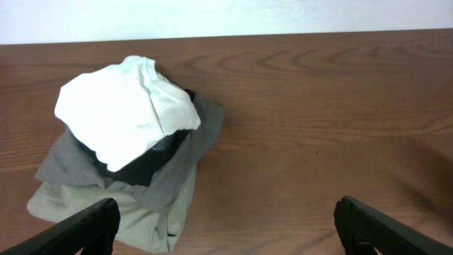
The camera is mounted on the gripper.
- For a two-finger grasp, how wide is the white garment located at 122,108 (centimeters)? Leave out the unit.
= 18
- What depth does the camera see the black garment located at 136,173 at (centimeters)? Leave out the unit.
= 38
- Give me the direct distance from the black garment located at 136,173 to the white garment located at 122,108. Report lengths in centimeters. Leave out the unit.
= 11
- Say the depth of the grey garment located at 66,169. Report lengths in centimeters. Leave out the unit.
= 41
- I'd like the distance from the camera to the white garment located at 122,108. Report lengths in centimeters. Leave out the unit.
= 38
